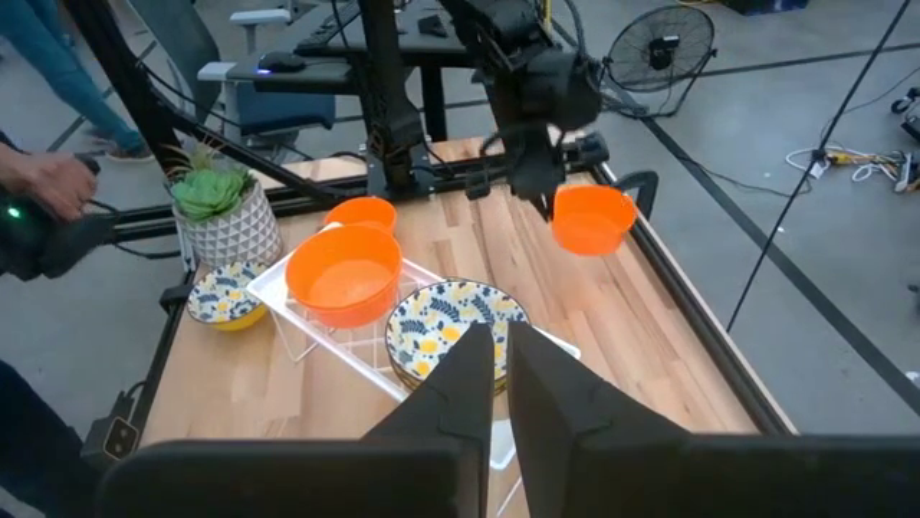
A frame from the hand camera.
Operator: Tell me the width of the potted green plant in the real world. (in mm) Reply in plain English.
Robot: The span of the potted green plant from edge to edge is 132 mm.
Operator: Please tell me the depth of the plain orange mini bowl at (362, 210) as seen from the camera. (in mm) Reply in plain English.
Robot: The plain orange mini bowl at (362, 210) lies at roughly 803 mm from the camera.
